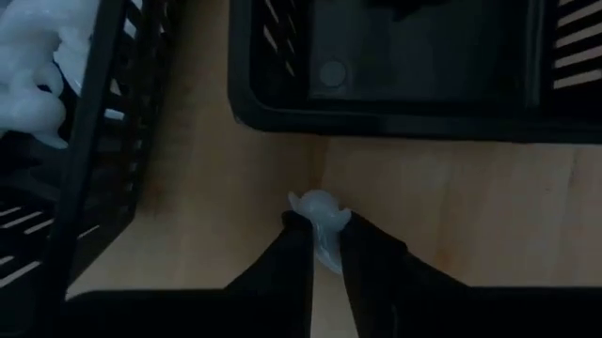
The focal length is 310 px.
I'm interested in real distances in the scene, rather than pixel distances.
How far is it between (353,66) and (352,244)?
0.207 ft

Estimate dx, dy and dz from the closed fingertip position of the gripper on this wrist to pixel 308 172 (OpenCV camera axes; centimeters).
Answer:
(-0.8, -1.9, 0.2)

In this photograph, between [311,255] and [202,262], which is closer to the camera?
[311,255]

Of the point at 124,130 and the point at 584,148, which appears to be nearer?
the point at 124,130

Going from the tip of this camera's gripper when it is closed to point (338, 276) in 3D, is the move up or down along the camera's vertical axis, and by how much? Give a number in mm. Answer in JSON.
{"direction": "down", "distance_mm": 20}

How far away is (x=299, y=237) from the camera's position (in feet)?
0.261

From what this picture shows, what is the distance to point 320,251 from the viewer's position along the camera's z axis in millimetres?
109

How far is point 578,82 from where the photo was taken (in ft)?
0.324

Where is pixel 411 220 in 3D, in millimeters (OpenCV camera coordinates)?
(40, 18, 113)

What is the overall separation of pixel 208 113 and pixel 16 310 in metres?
0.074

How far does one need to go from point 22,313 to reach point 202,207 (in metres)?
0.056

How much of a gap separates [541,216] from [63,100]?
17.7 cm

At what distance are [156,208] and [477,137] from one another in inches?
4.13

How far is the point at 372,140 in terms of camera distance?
11.2cm

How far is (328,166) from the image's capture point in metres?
0.112

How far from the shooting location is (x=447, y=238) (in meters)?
0.114

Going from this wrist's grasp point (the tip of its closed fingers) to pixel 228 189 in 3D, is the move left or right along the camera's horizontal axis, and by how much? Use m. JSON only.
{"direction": "left", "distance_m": 0.038}

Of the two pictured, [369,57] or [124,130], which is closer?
[124,130]

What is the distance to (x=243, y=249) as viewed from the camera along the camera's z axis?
0.113m

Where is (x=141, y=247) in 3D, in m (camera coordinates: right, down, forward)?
(-0.060, 0.028, 0.113)

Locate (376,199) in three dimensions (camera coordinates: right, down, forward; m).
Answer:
(0.027, 0.010, 0.113)

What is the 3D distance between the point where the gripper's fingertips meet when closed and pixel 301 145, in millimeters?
31

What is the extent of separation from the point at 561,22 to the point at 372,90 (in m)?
0.066

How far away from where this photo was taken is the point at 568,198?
0.372 ft

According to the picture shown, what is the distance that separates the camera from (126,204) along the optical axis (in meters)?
0.093
